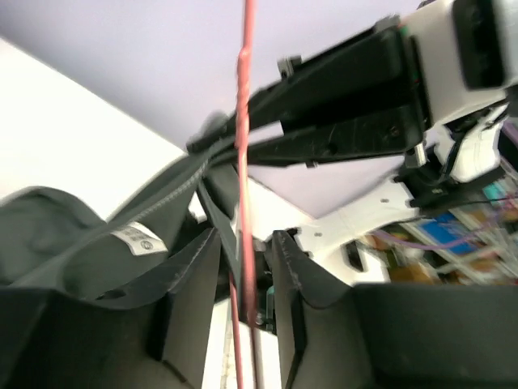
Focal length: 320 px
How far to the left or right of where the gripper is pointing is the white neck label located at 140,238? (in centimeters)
6.2 centimetres to the left
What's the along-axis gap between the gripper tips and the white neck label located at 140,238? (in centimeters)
1.7 centimetres
